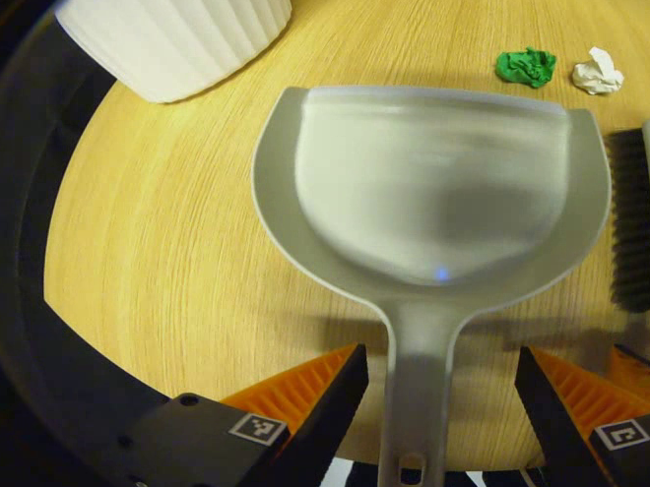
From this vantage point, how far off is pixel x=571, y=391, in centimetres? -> Its depth is about 7.1cm.
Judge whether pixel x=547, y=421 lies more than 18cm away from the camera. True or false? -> False
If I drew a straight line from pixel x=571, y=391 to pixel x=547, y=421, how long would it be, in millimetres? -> About 17mm, straight-line.
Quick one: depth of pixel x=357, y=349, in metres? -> 0.130m.
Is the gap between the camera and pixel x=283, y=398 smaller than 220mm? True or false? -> True
